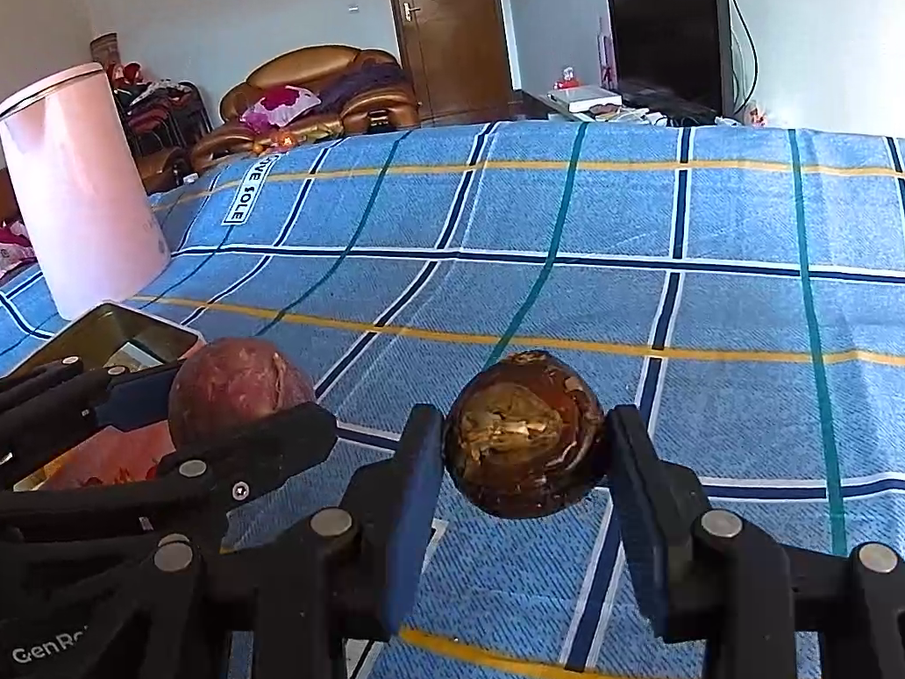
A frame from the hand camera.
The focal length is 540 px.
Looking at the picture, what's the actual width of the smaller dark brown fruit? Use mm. 36
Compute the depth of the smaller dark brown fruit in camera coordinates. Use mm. 105
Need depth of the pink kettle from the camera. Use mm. 341
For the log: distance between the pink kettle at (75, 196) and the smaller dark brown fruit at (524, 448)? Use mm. 462
